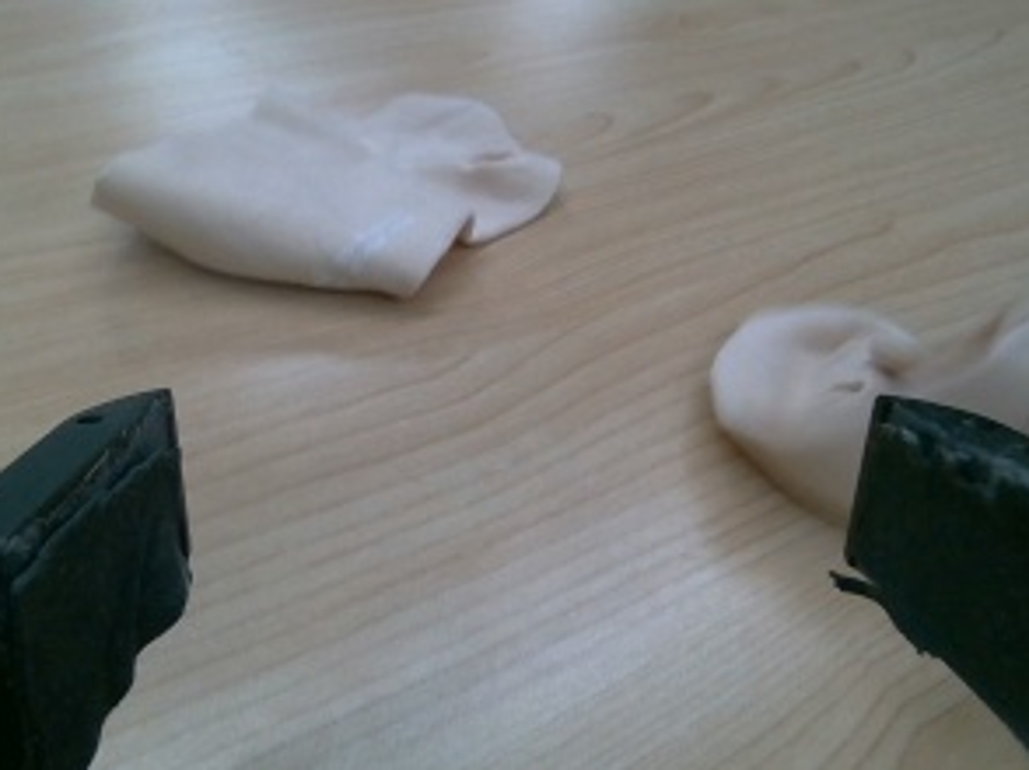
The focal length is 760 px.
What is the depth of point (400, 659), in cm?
14.4
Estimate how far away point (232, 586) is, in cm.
15.2
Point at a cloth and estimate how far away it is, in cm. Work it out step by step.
Position in the image: (309, 197)
Endpoints: (96, 196), (554, 196)
Span in pixels = 554 - 96 = 458 px
Actual span ≈ 13.3 cm
Distance = focal length * actual span / span in pixels = 760 * 13.3 / 458 = 22.1 cm
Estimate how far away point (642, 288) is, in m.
0.220
